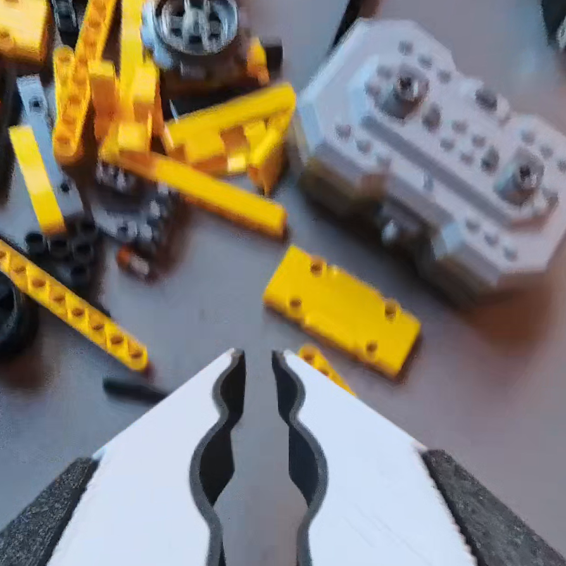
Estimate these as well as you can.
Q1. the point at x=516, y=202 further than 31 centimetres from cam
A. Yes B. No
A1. B

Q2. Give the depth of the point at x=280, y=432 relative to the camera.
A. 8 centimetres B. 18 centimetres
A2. B

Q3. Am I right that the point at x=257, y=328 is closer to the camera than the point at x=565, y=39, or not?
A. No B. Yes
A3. B

